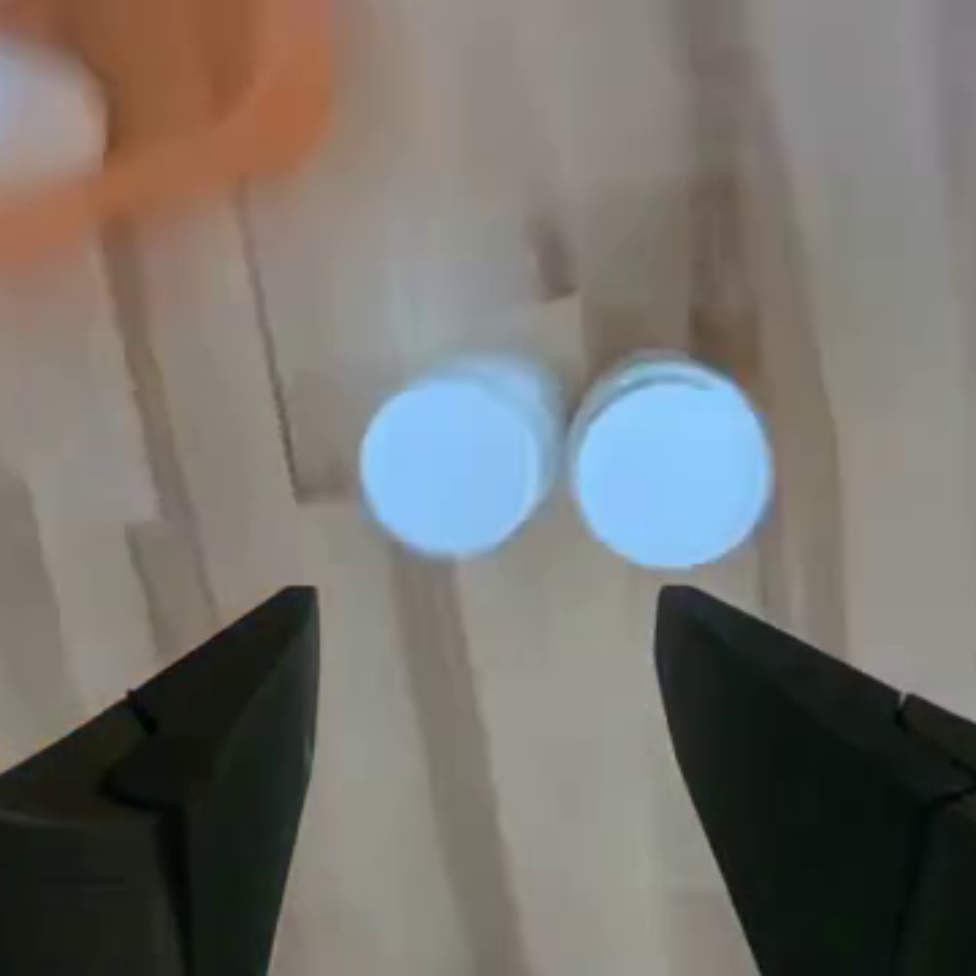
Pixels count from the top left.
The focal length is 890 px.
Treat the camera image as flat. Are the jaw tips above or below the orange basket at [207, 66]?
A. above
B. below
B
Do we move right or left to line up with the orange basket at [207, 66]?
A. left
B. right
A
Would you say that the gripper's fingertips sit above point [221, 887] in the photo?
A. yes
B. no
A
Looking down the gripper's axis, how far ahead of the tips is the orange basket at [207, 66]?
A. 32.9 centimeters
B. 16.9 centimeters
B
